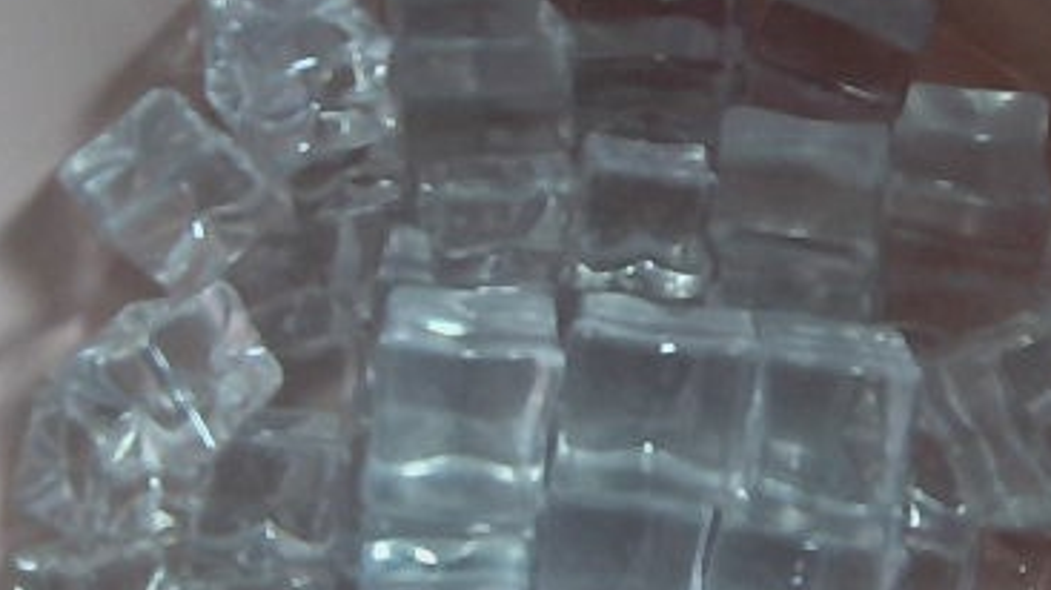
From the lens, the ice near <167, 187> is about 17.1 centimetres away.
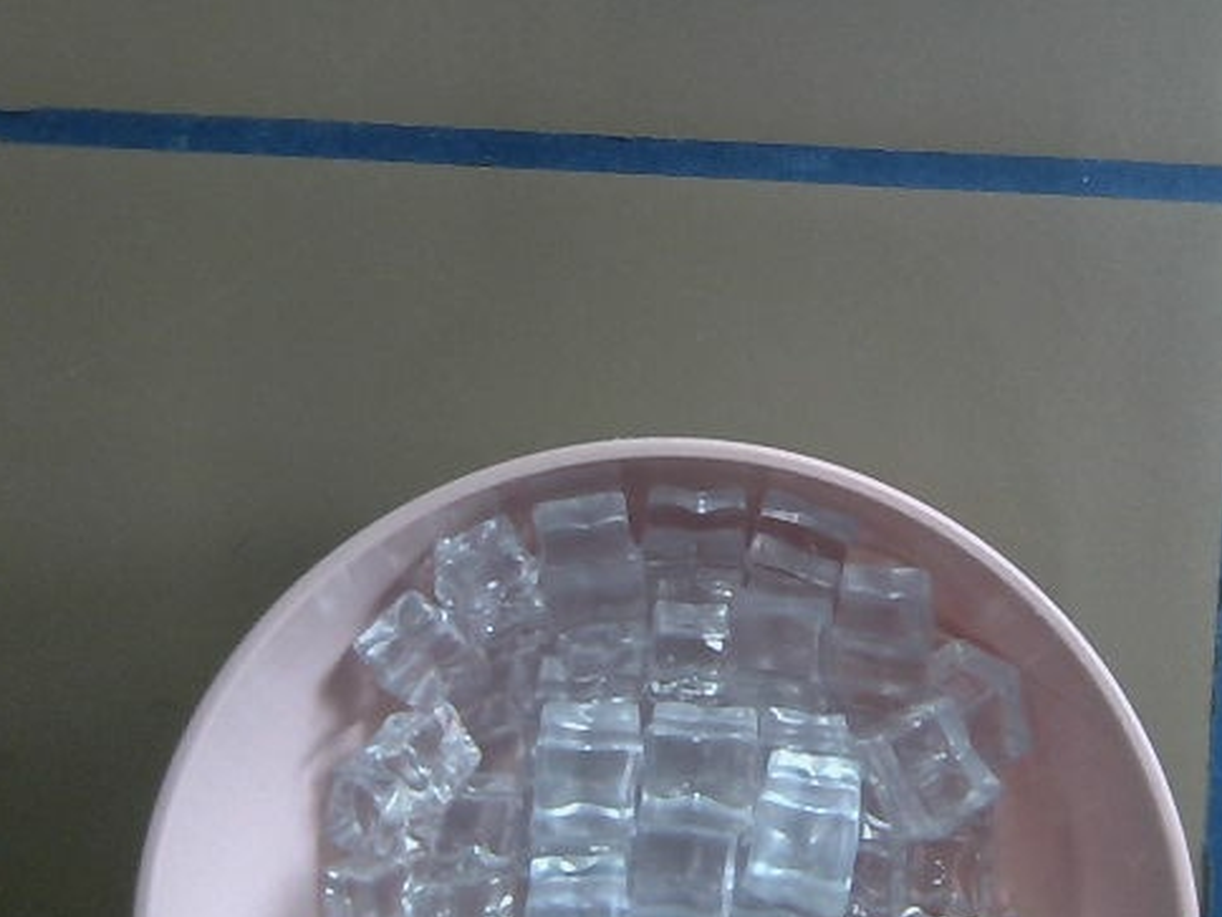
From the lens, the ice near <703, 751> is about 26.3 centimetres away.
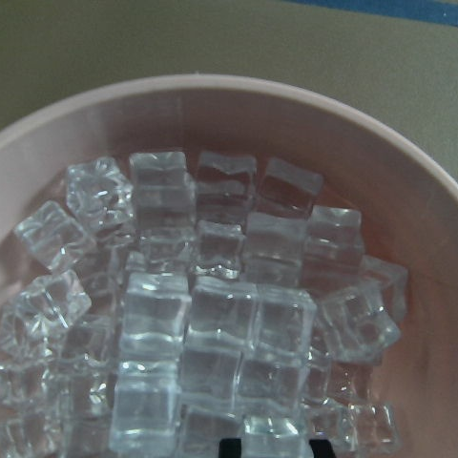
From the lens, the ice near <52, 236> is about 16.2 centimetres away.
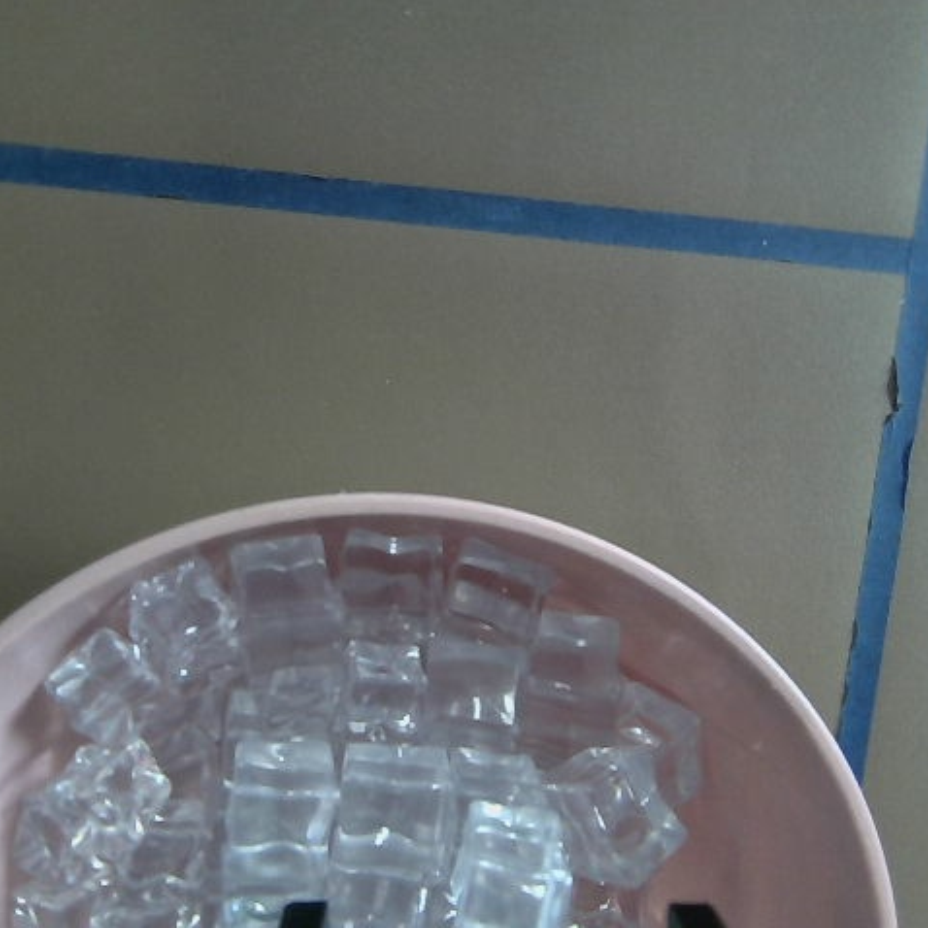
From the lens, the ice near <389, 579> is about 20.9 centimetres away.
